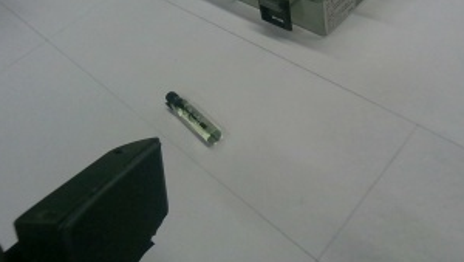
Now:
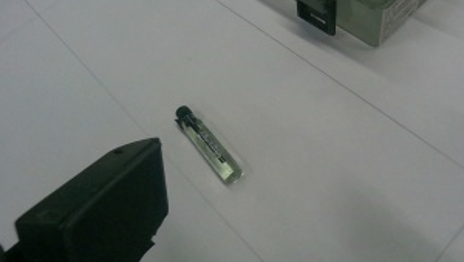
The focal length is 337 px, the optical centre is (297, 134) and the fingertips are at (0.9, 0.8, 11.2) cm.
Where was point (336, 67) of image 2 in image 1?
[294, 54]
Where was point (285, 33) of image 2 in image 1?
[253, 34]
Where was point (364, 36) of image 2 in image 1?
[314, 28]
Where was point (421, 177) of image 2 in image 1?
[363, 124]
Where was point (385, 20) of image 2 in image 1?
[328, 12]
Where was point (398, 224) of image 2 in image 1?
[346, 158]
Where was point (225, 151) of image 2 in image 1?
[206, 120]
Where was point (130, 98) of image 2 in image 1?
[127, 93]
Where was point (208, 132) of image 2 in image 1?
[192, 108]
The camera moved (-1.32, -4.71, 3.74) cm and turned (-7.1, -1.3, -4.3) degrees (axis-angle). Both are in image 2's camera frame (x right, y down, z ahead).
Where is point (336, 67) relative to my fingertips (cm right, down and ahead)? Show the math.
Same point in image 1: (294, 54)
Lens distortion: small
With the camera's turn undone = (294, 54) rotated by (7.1, 1.3, 4.3) degrees = (310, 9)
Disparity in y = 9 − 67 = -58 px
Pixels from centre = 9 − 134 = -125 px
Depth = (focal length × move down − pixels from centre × move ahead) ÷ disparity = (337 × (-4.71) − (-125) × 3.74) ÷ (-58) = (-1587.27 − (-467.5)) ÷ (-58) = -1119.77 ÷ (-58) = 19.3 cm
Right of the camera = (x − centre x) × depth ÷ focal length = (336 − 297) × 19.3 ÷ 337 = 2.2 cm
Down from the camera = (y − centre y) × depth ÷ focal length = (67 − 134) × 19.3 ÷ 337 = -3.8 cm
From the fingertips = (right, down, depth) − fingertips = (2.2, -3.8, 19.3) − (0.9, 0.8, 11.2) = (1.3, -4.6, 8.1) cm
Would closing now pinch that exact spot? no
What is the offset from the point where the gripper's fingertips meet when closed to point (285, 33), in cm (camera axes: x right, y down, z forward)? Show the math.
Same point in image 1: (253, 34)
Lens distortion: small
With the camera's turn undone = (253, 34) rotated by (7.1, 1.3, 4.3) degrees = (268, -16)
Disparity in y = -16 − 33 = -49 px
Pixels from centre = -16 − 134 = -150 px
Depth = (focal length × move down − pixels from centre × move ahead) ÷ disparity = (337 × (-4.71) − (-150) × 3.74) ÷ (-49) = (-1587.27 − (-561)) ÷ (-49) = -1026.27 ÷ (-49) = 20.9 cm
Right of the camera = (x − centre x) × depth ÷ focal length = (285 − 297) × 20.9 ÷ 337 = -0.7 cm
Down from the camera = (y − centre y) × depth ÷ focal length = (33 − 134) × 20.9 ÷ 337 = -6.3 cm
From the fingertips = (right, down, depth) − fingertips = (-0.7, -6.3, 20.9) − (0.9, 0.8, 11.2) = (-1.6, -7.1, 9.7) cm
Would closing now pinch that exact spot? no
